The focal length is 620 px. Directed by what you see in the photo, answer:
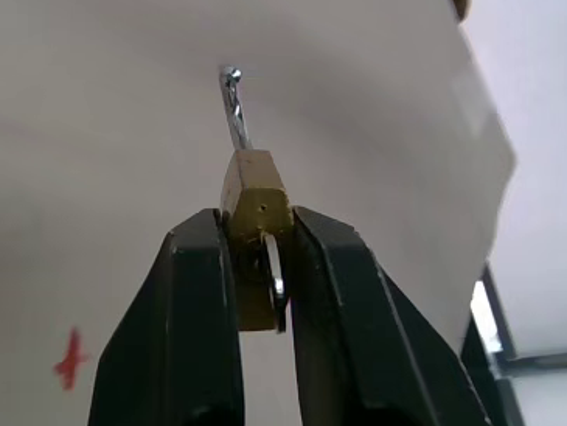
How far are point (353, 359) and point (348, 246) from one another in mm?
22

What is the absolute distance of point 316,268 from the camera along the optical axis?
0.271 ft

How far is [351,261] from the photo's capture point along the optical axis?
0.268 ft

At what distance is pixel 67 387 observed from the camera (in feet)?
0.513

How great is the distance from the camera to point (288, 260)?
0.094m

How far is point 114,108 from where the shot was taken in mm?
199

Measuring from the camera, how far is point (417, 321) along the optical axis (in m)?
0.075

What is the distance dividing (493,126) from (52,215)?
548 mm

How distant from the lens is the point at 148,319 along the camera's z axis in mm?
71

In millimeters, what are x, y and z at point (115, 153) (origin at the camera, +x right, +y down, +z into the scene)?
(-54, -19, 194)

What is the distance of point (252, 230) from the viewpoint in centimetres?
9.3

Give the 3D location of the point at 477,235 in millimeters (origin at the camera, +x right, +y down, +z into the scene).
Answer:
(147, 17, 493)

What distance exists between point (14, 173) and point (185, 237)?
0.318 feet

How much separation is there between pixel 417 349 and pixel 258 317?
0.085 ft

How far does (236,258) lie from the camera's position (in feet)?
0.302

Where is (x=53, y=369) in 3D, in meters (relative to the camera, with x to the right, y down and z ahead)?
(-0.060, 0.041, 0.154)
